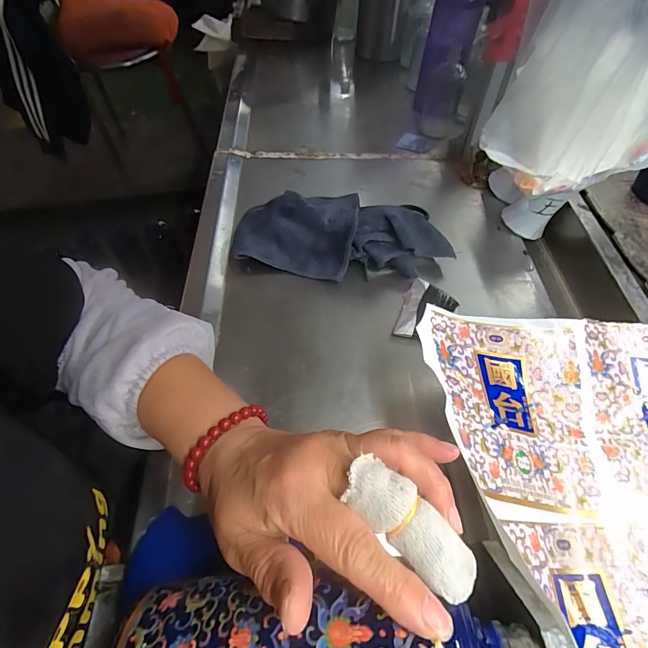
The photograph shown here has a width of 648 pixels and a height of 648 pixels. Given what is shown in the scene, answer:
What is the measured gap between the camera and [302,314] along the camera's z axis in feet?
1.395

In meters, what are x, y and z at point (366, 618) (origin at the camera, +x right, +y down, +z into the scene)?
(0.018, 0.125, 0.165)

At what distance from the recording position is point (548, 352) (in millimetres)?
329

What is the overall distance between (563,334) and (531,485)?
0.133m

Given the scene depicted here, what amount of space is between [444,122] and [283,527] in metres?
0.697

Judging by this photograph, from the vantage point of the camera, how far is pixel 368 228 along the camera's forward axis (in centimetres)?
45.1

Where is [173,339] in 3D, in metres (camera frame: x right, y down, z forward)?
(-0.112, 0.012, 0.290)

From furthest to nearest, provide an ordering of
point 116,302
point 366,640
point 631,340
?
point 631,340, point 116,302, point 366,640

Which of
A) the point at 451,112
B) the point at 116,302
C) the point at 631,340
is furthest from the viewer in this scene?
the point at 451,112

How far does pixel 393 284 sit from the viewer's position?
463 millimetres

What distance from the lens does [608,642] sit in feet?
0.766

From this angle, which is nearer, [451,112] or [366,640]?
[366,640]

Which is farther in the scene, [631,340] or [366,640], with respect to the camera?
[631,340]

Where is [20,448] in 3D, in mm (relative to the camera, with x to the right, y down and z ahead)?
(-163, 67, 209)

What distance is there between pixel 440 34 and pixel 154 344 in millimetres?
694

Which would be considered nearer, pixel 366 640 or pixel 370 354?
pixel 366 640

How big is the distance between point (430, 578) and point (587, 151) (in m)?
0.332

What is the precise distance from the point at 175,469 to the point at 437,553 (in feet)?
0.941

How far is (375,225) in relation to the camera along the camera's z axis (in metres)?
0.450

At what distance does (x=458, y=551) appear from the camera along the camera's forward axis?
6.69 inches

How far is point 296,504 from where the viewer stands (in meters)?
0.175

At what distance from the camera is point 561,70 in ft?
0.841

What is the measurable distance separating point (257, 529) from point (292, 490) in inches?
1.05
